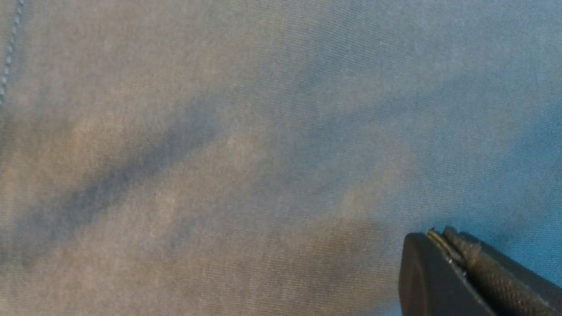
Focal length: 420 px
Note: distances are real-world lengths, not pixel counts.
How far is pixel [218, 79] located from pixel [187, 137]? Round it. -> 2 cm
Let me know the depth of pixel [226, 242]. Round it. -> 13 cm
What distance separates pixel [347, 192] from the camera? Round it. -> 13 cm
